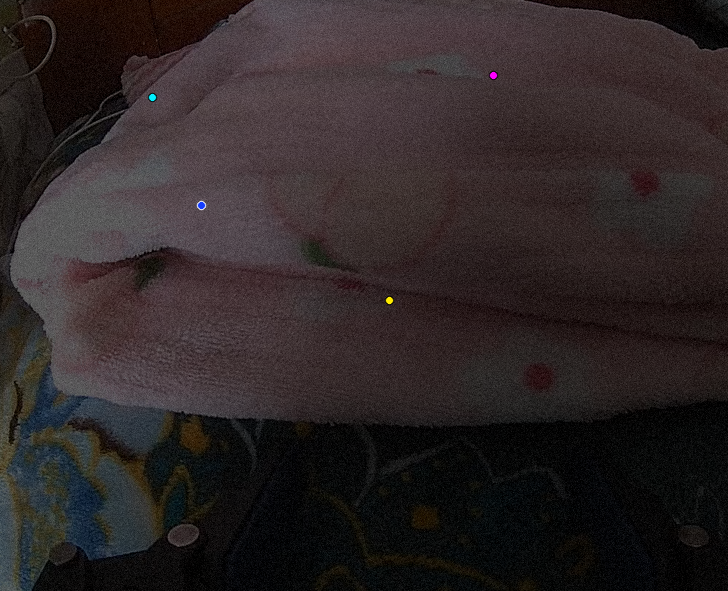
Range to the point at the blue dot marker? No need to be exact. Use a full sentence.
Seen from the camera, the point at the blue dot marker lies at a depth of 99 millimetres.
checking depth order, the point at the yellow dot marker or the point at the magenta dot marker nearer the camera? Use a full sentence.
From the camera's viewpoint, the closer of the point at the yellow dot marker and the point at the magenta dot marker is the point at the yellow dot marker.
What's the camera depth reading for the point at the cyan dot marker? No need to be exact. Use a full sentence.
The camera sees the point at the cyan dot marker at a depth of 154 millimetres.
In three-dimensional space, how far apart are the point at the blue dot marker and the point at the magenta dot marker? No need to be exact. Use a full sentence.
distance from the point at the blue dot marker to the point at the magenta dot marker is roughly 102 millimetres
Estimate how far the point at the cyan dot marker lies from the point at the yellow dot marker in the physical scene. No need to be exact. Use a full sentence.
distance from the point at the yellow dot marker to the point at the cyan dot marker is roughly 132 millimetres
